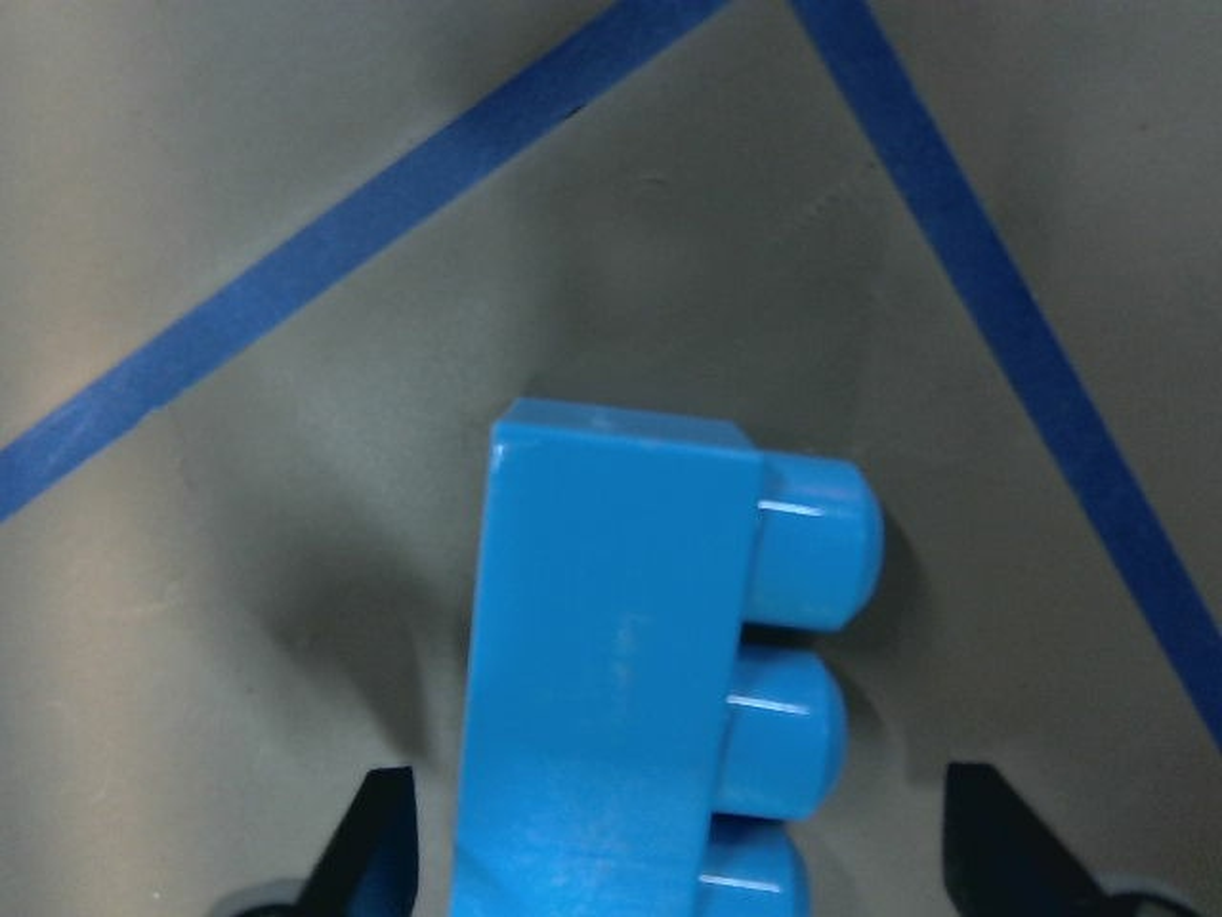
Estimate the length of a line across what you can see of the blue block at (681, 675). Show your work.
Physical size ~ 5.4 cm
Edges: (472, 656), (837, 690)
Size in the image = sqrt((837 - 472)**2 + (690 - 656)**2) = 367 px
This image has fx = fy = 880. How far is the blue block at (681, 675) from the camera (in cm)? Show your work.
Depth = focal length * physical size / size in the image = 880 * 5.4 / 367 = 12.9 cm
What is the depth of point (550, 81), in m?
0.14
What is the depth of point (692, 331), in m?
0.15
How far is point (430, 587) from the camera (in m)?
0.16
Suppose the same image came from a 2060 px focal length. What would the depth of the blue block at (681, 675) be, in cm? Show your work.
Depth = focal length * physical size / size in the image = 2060 * 5.4 / 367 = 30.3 cm
